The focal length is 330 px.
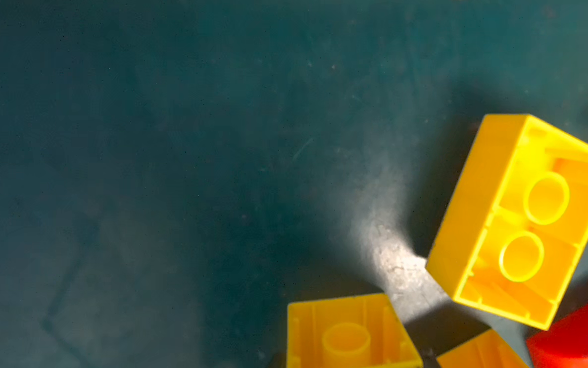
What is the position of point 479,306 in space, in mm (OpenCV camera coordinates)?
(50, 31, 85)

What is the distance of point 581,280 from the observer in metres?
0.108

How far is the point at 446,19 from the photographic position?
89 millimetres

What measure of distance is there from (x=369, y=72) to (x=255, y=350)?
8.7 centimetres

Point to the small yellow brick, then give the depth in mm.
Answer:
(351,340), 87 mm

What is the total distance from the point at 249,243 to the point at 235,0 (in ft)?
0.207

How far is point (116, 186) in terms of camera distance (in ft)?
0.327

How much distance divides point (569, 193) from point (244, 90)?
9.5 cm

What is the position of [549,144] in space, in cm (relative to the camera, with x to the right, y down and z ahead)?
(6.9, -1.0, 7.9)

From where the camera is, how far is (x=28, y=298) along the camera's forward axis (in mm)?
107

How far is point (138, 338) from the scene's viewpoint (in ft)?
0.361

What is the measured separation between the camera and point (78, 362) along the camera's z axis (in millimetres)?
111

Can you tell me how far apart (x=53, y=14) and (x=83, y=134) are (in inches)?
1.09

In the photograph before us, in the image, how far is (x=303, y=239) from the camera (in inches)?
4.08

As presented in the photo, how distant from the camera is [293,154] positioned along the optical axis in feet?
0.321
